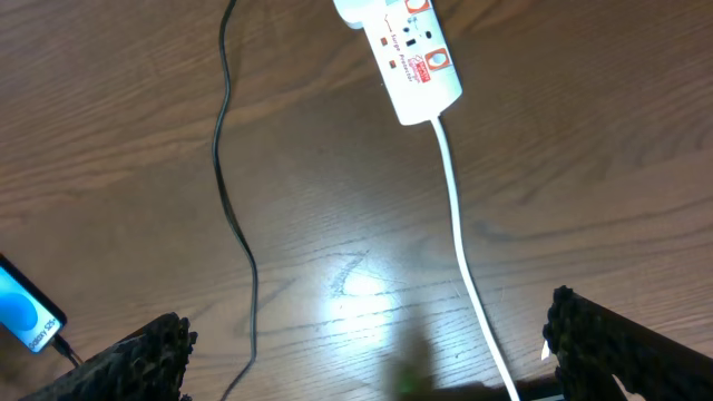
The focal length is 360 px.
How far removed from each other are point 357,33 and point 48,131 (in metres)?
0.384

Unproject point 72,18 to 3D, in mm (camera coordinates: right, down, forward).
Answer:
(-310, -200, 396)

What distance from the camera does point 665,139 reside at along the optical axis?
1.112 feet

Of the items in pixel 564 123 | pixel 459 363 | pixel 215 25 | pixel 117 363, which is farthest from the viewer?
pixel 459 363

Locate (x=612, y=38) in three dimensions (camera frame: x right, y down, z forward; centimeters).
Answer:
(23.8, -14.8, 32.9)

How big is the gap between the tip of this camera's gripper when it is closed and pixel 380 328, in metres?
0.346

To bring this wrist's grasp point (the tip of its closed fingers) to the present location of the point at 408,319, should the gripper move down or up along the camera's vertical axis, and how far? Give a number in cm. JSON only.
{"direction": "down", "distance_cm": 10.3}

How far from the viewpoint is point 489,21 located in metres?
0.340

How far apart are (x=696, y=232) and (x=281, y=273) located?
0.430 meters

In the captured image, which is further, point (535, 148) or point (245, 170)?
point (245, 170)

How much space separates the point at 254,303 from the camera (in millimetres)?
436

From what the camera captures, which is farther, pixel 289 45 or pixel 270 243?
pixel 270 243

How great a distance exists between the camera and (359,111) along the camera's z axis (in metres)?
0.374

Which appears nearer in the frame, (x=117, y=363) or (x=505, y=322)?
(x=117, y=363)

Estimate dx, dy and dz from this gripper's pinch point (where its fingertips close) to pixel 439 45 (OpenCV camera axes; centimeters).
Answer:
(7.9, -17.6, 23.5)

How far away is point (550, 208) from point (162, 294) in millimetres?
462

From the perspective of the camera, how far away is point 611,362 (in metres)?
0.071

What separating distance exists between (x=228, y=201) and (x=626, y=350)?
396 millimetres

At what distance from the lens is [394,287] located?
1.335ft

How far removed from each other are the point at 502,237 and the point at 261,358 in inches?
12.71

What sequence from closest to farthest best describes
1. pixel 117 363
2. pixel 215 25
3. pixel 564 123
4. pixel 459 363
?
pixel 117 363
pixel 564 123
pixel 215 25
pixel 459 363

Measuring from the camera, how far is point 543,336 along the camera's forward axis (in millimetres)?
394

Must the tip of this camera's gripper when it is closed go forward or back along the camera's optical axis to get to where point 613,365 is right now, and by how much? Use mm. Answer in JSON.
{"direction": "back", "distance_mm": 25}

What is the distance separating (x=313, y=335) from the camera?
1.423ft

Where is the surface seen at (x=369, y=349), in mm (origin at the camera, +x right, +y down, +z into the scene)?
(19, 178, 427)

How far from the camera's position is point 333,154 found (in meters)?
0.386

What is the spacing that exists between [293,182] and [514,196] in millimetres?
233
